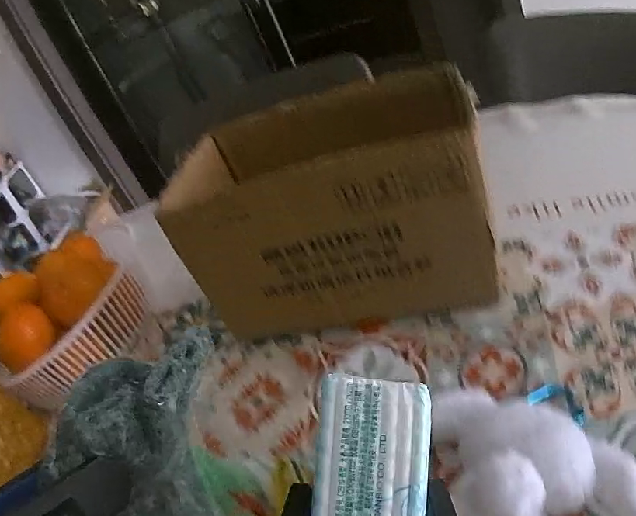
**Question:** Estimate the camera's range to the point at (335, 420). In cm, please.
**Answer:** About 9.9 cm.

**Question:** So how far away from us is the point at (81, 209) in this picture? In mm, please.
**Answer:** Approximately 1682 mm.

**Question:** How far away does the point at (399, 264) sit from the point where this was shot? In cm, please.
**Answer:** 33.8 cm from the camera.

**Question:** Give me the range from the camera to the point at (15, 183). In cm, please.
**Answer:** About 165.4 cm from the camera.

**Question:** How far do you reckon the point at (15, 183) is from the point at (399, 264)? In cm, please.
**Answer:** It comes to 187.0 cm.

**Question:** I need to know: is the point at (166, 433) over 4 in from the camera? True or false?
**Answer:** True.

